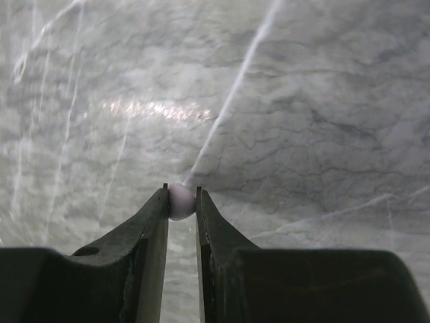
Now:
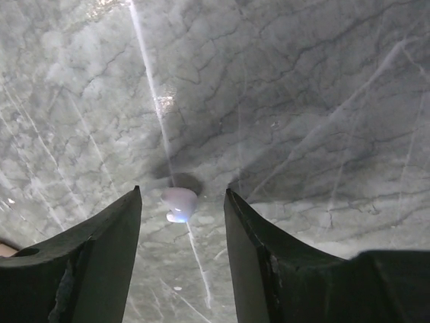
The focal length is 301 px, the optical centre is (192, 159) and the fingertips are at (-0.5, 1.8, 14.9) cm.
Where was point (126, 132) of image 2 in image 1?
[161, 151]
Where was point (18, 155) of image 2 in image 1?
[30, 112]
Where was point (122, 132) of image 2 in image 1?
[158, 148]
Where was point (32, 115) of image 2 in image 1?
[80, 91]
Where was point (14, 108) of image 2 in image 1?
[66, 75]
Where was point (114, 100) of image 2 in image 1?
[171, 123]
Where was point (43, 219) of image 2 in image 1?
out of view
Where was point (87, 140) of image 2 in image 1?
[118, 138]
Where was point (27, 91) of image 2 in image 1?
[93, 72]
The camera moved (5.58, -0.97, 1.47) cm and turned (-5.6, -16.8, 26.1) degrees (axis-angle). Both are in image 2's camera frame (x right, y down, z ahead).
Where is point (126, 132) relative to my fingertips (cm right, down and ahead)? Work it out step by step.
Same point in image 1: (161, 151)
Lens distortion: small
With the camera's turn undone = (161, 151) rotated by (5.6, 16.8, -26.1) degrees = (240, 117)
Parallax in x = 240 − 126 = 114 px
Pixels from centre = 240 − 192 = 48 px
Depth = (focal length × move right − pixels from centre × move ahead) / parallax = (301 × 5.58 − 48 × 1.47) / 114 = (1679.58 − 70.56) / 114 = 1609.02 / 114 = 14.1 cm
Right of the camera = (x − centre x) × depth / focal length = (126 − 192) × 14.1 / 301 = -3.1 cm
Down from the camera = (y − centre y) × depth / focal length = (132 − 159) × 14.1 / 301 = -1.3 cm
Offset = (right, down, depth) − fingertips = (-3.1, -1.3, 14.1) − (-0.5, 1.8, 14.9) = (-2.6, -3.1, -0.8) cm
Would closing now pinch that exact spot? no
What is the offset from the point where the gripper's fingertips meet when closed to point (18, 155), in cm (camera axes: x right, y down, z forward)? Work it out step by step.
Same point in image 1: (30, 112)
Lens distortion: small
With the camera's turn undone = (30, 112) rotated by (5.6, 16.8, -26.1) degrees = (118, 139)
Parallax in x = 118 − 18 = 100 px
Pixels from centre = 118 − 192 = -74 px
Depth = (focal length × move right − pixels from centre × move ahead) / parallax = (301 × 5.58 − (-74) × 1.47) / 100 = (1679.58 − (-108.78)) / 100 = 1788.36 / 100 = 17.9 cm
Right of the camera ≈ -10.5 cm
Down from the camera ≈ -0.2 cm
Offset = (right, down, depth) − fingertips = (-10.5, -0.2, 17.9) − (-0.5, 1.8, 14.9) = (-10.0, -2.0, 3.0) cm
Would closing now pinch that exact spot? no
